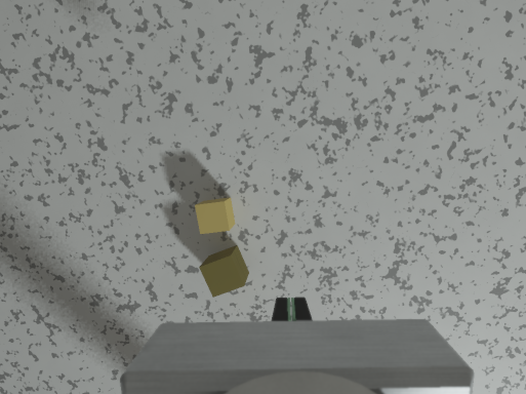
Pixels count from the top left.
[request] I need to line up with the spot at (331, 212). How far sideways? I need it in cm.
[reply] 4.5 centimetres to the right
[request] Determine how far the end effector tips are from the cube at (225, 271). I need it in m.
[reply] 0.114 metres
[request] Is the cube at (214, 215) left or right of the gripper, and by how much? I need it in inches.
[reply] 2.7 inches to the left
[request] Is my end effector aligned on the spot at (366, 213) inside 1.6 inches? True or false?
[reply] False
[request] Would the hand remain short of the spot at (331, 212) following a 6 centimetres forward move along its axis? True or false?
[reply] True
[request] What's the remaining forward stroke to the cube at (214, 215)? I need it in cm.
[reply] 10.1 centimetres
